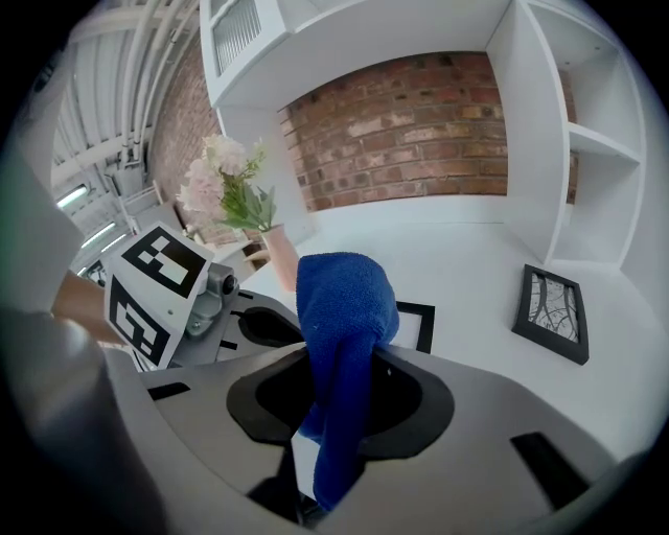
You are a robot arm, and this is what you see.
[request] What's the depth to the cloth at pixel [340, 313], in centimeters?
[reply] ~8.7 centimeters
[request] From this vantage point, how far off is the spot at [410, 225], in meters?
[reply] ~0.457 meters
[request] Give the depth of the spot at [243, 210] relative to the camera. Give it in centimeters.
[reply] ~21.5 centimeters
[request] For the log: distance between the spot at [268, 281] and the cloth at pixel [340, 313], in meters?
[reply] ~0.343 meters
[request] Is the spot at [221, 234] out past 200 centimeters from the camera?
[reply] no
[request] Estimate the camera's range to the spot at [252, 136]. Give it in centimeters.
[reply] ~36.2 centimeters
